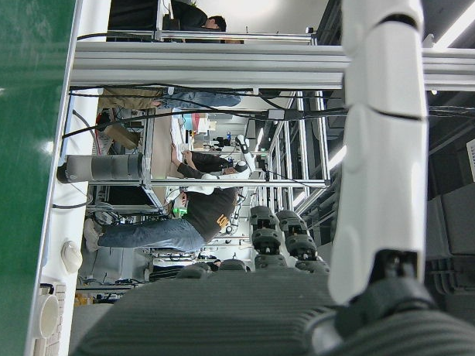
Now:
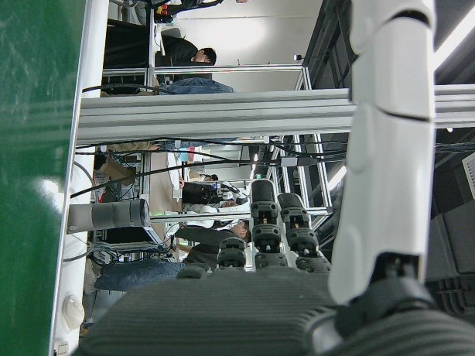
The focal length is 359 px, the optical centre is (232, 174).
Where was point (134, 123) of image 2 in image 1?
[130, 67]
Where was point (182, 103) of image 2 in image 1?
[177, 51]
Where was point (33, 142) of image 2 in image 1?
[28, 58]
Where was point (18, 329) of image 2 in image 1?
[11, 216]
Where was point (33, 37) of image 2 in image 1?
out of view
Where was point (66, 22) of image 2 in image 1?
out of view
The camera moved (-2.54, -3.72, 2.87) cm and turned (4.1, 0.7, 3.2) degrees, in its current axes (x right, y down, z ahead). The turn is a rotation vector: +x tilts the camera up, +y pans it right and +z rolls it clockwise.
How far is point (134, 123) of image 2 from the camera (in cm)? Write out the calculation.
In image 1: (130, 67)
Lens distortion: small
Without the rotation = (130, 67) rotated by (-4.1, -0.7, -3.2) degrees = (122, 100)
Disparity in y = 100 − 123 = -23 px
Pixels from centre = 100 − 174 = -74 px
Depth = (focal length × move down − pixels from centre × move ahead) ÷ disparity = (359 × (-3.72) − (-74) × 2.87) ÷ (-23) = (-1335.48 − (-212.38)) ÷ (-23) = -1123.1 ÷ (-23) = 48.8 cm
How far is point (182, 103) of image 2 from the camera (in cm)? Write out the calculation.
In image 1: (177, 51)
Lens distortion: small
Without the rotation = (177, 51) rotated by (-4.1, -0.7, -3.2) degrees = (168, 82)
Disparity in y = 82 − 103 = -21 px
Pixels from centre = 82 − 174 = -92 px
Depth = (focal length × move down − pixels from centre × move ahead) ÷ disparity = (359 × (-3.72) − (-92) × 2.87) ÷ (-21) = (-1335.48 − (-264.04)) ÷ (-21) = -1071.44 ÷ (-21) = 51.0 cm
